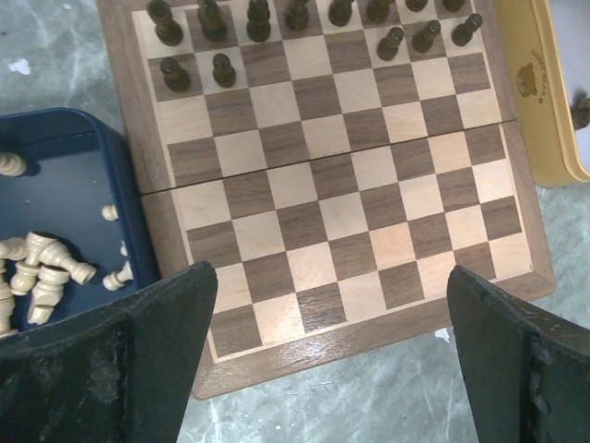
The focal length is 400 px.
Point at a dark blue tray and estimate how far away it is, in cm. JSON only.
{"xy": [67, 176], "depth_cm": 27.4}
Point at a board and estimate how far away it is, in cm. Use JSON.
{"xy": [325, 197], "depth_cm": 28.6}
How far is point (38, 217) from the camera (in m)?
0.27
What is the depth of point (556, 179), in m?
0.32
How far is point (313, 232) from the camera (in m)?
0.28
